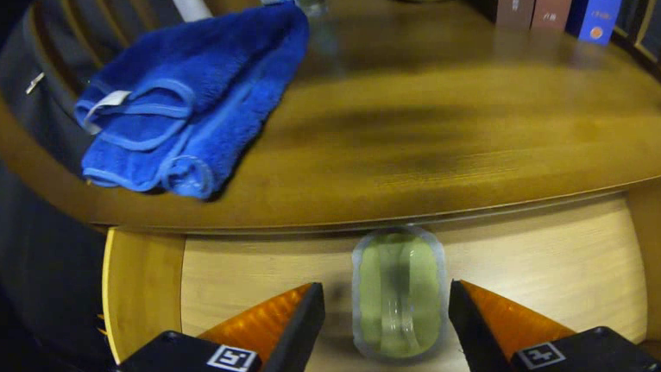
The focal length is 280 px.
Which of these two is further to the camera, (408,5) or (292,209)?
(408,5)

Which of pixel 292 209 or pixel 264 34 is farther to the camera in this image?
pixel 264 34

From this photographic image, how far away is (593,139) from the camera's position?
0.109 m

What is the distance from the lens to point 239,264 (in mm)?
264

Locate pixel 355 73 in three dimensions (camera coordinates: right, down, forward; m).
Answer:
(0.015, -0.092, 0.189)

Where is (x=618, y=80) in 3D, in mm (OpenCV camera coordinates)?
(225, -99, 120)

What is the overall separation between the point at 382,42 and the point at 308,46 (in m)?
0.070

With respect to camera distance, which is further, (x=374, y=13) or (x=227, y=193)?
(x=374, y=13)

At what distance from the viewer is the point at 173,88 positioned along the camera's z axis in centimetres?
13.7

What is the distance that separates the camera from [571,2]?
0.418 feet

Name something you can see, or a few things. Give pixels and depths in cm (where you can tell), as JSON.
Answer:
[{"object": "drawer", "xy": [605, 271], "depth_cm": 14.0}, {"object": "counter", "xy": [450, 122], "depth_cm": 14.4}, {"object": "clear rounded container", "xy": [398, 292]}, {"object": "folded blue towel", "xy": [199, 97], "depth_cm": 14.4}]

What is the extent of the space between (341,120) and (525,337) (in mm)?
158

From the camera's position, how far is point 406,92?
165mm

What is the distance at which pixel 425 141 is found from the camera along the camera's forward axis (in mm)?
142

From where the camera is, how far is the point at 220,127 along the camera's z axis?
154 millimetres

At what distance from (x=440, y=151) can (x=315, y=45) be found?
0.173 meters

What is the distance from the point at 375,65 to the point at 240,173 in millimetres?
129

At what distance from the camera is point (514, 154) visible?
0.122m
